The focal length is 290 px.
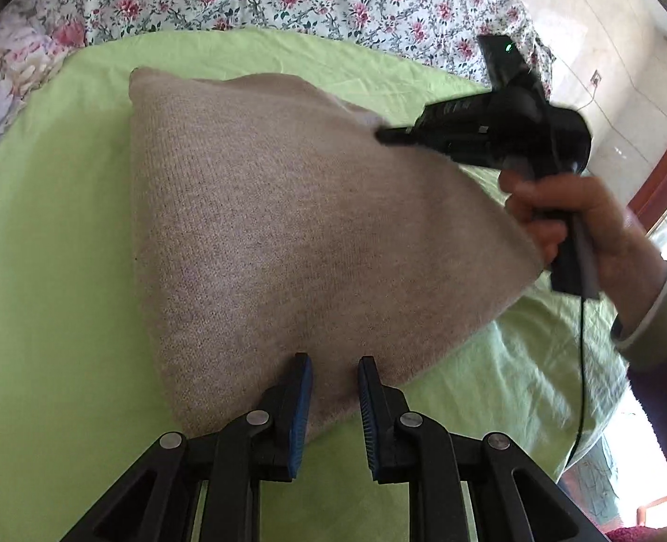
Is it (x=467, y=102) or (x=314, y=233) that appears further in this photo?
(x=467, y=102)

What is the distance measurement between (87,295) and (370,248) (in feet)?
0.499

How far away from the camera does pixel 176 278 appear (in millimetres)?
104

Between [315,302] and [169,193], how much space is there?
8.3 cm

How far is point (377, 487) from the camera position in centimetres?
10.0

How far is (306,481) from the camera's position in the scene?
3.70 inches

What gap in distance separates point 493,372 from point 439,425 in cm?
11.6

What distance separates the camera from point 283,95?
0.205 meters

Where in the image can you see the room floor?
(622, 91)

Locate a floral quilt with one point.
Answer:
(316,2)

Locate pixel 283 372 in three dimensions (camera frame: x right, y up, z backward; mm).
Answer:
(-21, -41, -113)

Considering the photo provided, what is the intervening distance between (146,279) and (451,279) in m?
0.150

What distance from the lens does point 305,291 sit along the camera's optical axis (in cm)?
12.7

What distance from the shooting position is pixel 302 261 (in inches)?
5.15

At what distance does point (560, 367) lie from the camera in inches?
6.88

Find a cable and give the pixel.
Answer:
(582, 373)

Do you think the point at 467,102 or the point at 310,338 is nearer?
the point at 310,338

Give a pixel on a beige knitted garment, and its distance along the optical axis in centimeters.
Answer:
(292,227), 13.5 centimeters

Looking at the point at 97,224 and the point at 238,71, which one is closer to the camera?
the point at 97,224

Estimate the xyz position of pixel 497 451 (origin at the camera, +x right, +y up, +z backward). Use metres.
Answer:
(0.044, -0.047, -0.057)

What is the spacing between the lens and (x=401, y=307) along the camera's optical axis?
13.7 cm

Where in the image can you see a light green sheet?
(44, 302)
